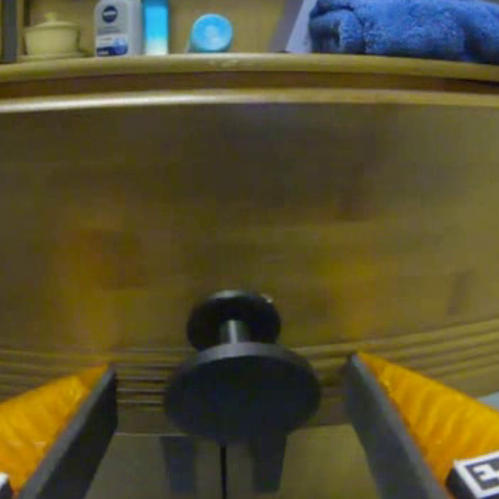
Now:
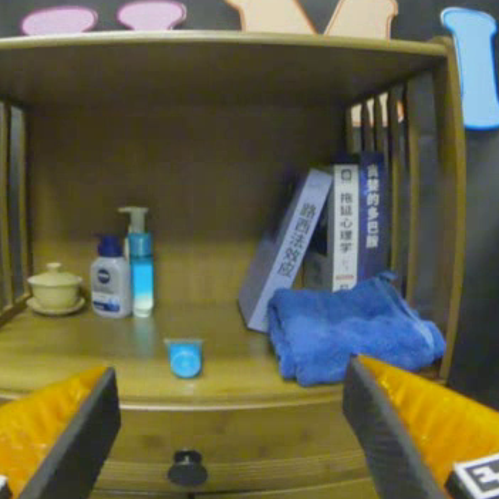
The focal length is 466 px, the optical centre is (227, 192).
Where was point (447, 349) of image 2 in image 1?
out of view
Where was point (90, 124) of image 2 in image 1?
out of view
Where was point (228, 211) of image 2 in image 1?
out of view
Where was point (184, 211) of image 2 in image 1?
out of view
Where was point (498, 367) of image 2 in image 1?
out of view
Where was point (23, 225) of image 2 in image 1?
out of view
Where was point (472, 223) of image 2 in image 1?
out of view
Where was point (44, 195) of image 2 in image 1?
out of view
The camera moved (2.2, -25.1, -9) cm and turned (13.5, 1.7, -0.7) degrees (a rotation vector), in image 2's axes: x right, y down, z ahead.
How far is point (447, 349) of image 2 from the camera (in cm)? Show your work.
Match in image 1: out of view, so can't triangulate
Depth ≈ 40.5 cm
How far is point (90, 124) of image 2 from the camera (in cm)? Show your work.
Match in image 1: out of view, so can't triangulate
Depth ≈ 72.6 cm
